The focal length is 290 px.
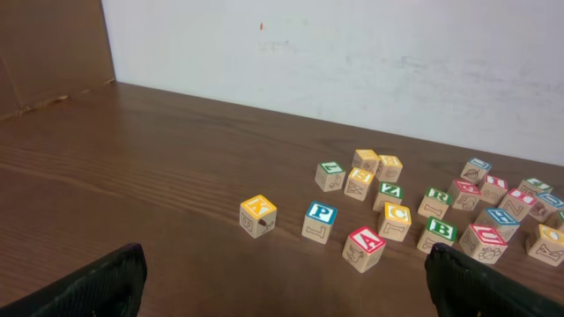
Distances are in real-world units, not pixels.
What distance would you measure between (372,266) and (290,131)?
0.316 meters

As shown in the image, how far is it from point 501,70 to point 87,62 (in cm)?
81.6

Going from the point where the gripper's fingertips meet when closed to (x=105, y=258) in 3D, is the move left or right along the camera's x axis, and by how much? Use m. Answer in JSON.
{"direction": "left", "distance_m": 0.049}

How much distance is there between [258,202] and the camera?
0.323 m

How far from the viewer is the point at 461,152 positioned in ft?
1.853

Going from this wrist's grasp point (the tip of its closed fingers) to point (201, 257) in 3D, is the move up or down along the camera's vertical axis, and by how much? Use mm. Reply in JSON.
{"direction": "down", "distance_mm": 66}

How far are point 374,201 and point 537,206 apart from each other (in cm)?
24.1

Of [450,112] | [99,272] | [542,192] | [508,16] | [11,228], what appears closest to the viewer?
[99,272]

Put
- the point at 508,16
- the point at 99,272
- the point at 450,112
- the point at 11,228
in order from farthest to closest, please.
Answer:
the point at 450,112 → the point at 508,16 → the point at 11,228 → the point at 99,272

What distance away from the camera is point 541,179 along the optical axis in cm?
50.7

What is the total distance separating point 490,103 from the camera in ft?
1.763

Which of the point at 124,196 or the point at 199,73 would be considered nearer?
the point at 124,196

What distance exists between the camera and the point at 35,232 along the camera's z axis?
0.950 ft

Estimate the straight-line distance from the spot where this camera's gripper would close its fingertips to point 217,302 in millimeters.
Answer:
189

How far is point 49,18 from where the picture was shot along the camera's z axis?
1.687 ft

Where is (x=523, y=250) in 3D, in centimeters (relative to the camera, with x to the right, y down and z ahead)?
(29.4, 11.3, 34.8)

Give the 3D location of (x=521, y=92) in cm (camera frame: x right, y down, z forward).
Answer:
(43.3, -12.2, 51.7)

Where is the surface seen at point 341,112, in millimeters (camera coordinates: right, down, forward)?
(122, -99, 608)

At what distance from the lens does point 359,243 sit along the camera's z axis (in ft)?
0.946

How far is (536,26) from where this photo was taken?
1.534 ft

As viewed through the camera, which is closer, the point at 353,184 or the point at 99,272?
the point at 99,272

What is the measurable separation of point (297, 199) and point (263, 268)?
11.9cm

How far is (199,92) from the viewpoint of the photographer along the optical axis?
0.658 metres

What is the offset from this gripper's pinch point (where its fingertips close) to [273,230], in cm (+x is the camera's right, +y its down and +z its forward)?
(-1.1, 4.9, 23.6)

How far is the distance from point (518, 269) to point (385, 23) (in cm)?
42.4

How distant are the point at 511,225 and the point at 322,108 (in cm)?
38.2
